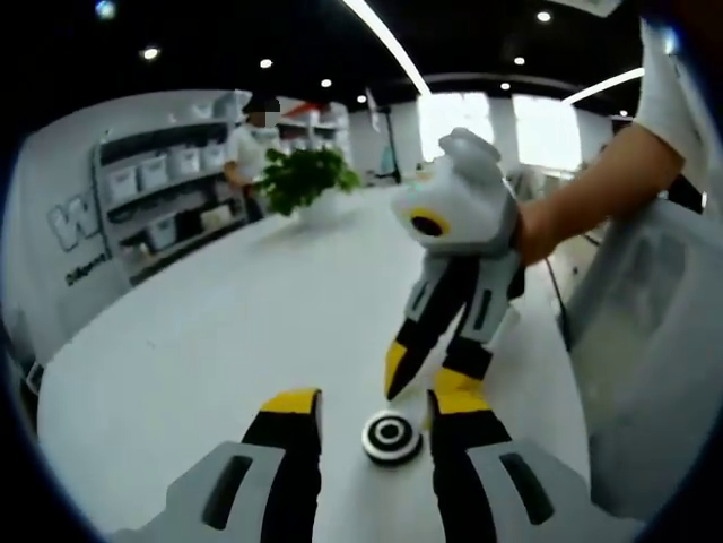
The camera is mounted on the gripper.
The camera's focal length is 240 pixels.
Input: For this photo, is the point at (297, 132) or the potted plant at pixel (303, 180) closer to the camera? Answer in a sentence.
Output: Measured from the camera, the closer of the point at (297, 132) and the potted plant at pixel (303, 180) is the potted plant at pixel (303, 180).
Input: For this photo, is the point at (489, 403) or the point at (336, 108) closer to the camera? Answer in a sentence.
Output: Measured from the camera, the closer of the point at (489, 403) and the point at (336, 108) is the point at (489, 403).
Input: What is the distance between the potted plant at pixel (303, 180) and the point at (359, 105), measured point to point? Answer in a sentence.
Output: A string stretched from the potted plant at pixel (303, 180) to the point at (359, 105) would measure 491 cm.
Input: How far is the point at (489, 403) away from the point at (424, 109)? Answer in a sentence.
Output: The straight-line distance between the point at (489, 403) and the point at (424, 109) is 541 cm.
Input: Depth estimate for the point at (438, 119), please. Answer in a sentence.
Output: The camera sees the point at (438, 119) at a depth of 403 cm.
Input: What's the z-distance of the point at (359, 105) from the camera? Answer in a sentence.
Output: From the lens, the point at (359, 105) is about 422 cm away.
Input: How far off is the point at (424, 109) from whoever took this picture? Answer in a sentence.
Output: From the viewpoint of this photo, the point at (424, 109) is 403 cm away.
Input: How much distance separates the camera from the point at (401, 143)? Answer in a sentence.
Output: Measured from the camera, the point at (401, 143) is 453 cm away.
